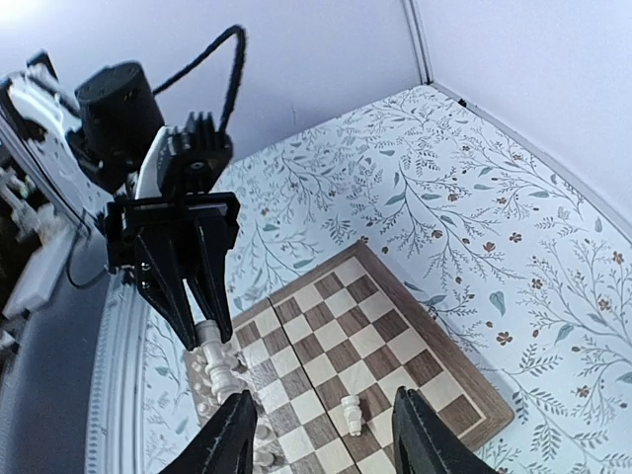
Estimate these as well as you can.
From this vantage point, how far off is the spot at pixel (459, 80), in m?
0.653
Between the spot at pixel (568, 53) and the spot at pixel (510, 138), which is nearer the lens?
spot at pixel (568, 53)
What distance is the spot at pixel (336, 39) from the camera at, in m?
0.686
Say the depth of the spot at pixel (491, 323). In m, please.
0.326
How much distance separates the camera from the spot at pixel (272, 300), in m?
0.422
